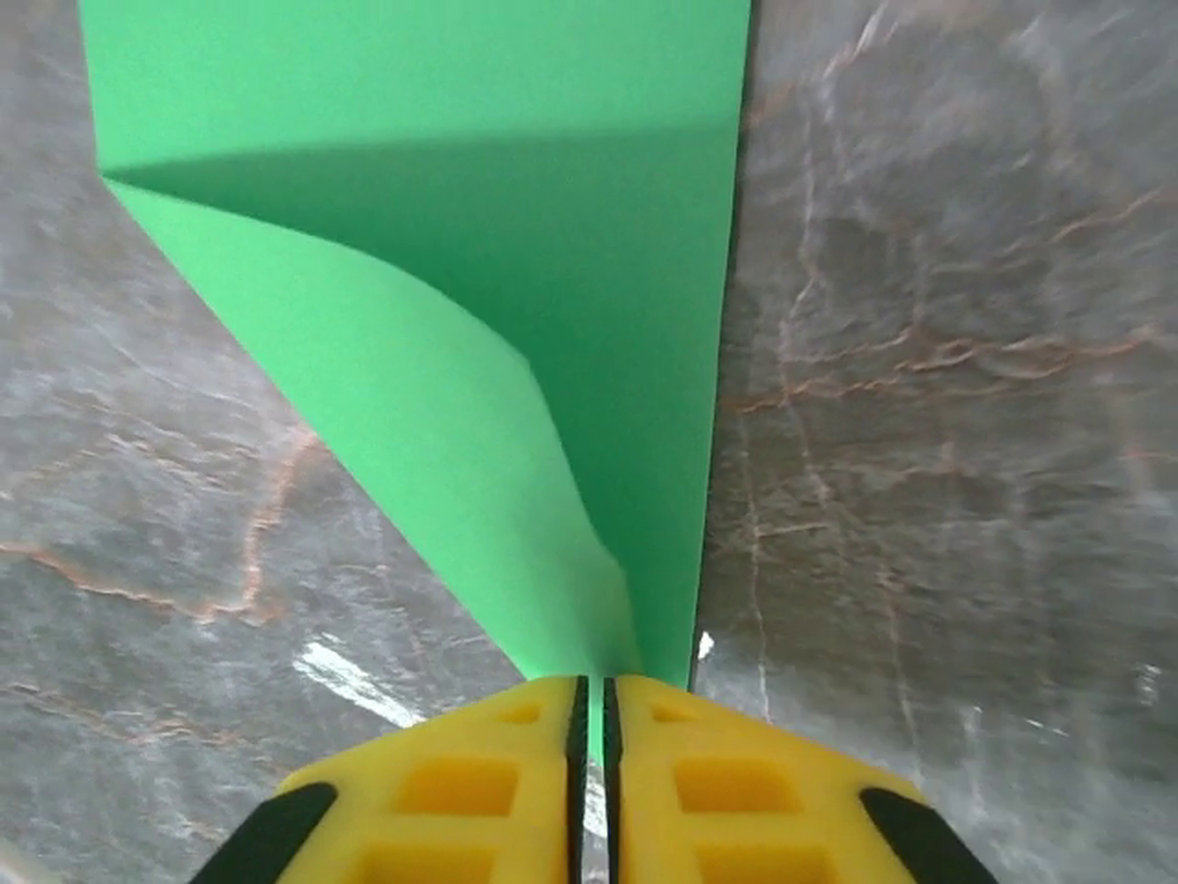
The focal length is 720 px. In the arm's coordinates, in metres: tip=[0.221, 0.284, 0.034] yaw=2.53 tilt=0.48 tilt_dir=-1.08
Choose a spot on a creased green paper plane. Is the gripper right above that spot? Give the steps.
Creased green paper plane: pixel (451, 210)
Going straight down, the gripper lands at: (647, 644)
Gap right in the image ≈ -0.031 m
Gap up in the image ≈ 0.063 m
Image right, in the arm's axes = (cos(yaw), sin(yaw)) = (cos(2.53), sin(2.53)) = (-0.819, 0.574)
Image up, in the arm's axes = (-sin(yaw), cos(yaw)) = (-0.574, -0.819)
Move = gap right × image right + gap up × image up = -0.031 × (-0.819, 0.574) + 0.063 × (-0.574, -0.819) = (-0.011, -0.069) m
Goal = tip + move = (0.221, 0.284) + (-0.011, -0.069) = (0.210, 0.215) m
Length of the move = √((-0.011)² + (-0.069)²) = 0.070 m
Lined up (within 0.02 m)? 0.070 ≥ 0.02, so no
